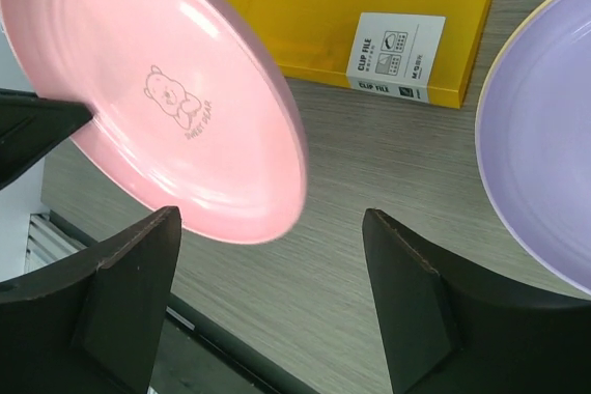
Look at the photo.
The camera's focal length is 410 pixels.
> Is the part of the lilac plate @ (x=541, y=116) lost if only the right half of the frame is kept? Format: JSON
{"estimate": "no"}
> If you stood opposite the camera facing the lens, which side is the pink plate @ (x=115, y=30) on, left or right? Format: JSON
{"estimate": "right"}
